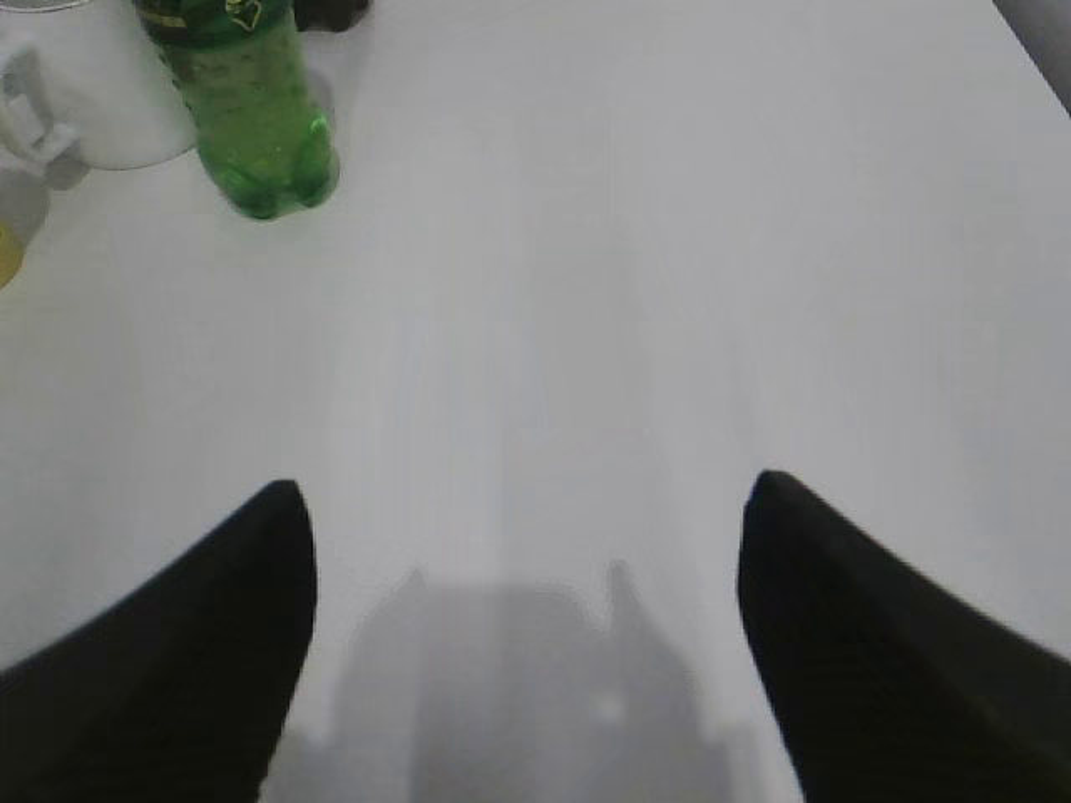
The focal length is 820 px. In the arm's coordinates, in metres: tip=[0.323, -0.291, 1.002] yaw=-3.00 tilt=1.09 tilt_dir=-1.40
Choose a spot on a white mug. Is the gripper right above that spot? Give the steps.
White mug: at (76, 92)
Going straight down, the gripper lands at: (560, 788)
Gap right in the image ≈ -0.196 m
Gap up in the image ≈ 0.264 m
Image right, in the arm's axes = (cos(yaw), sin(yaw)) = (cos(-3.00), sin(-3.00)) = (-0.990, -0.141)
Image up, in the arm's axes = (-sin(yaw), cos(yaw)) = (0.141, -0.990)
Move = gap right × image right + gap up × image up = -0.196 × (-0.990, -0.141) + 0.264 × (0.141, -0.990) = (0.231, -0.234) m
Goal = tip + move = (0.323, -0.291) + (0.231, -0.234) = (0.554, -0.525) m
Distance to move = √(0.231² + (-0.234)²) = 0.329 m
Lined up (within 0.02 m)? 0.329 ≥ 0.02, so no
